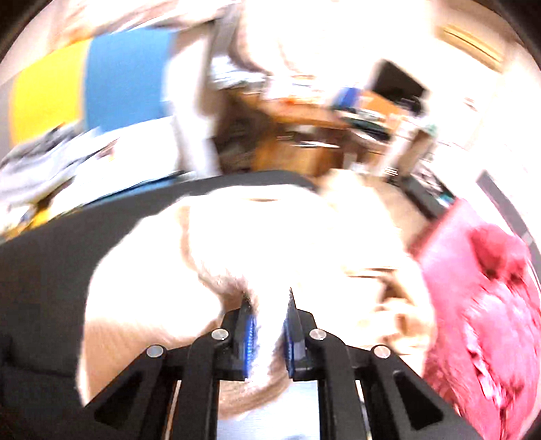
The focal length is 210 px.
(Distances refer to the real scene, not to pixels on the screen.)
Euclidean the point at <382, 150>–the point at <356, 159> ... 22 cm.
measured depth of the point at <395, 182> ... 211 cm.
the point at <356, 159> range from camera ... 151 cm.
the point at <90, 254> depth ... 25 cm.
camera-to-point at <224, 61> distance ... 87 cm.
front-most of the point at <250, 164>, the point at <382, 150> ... The point at <250, 164>.
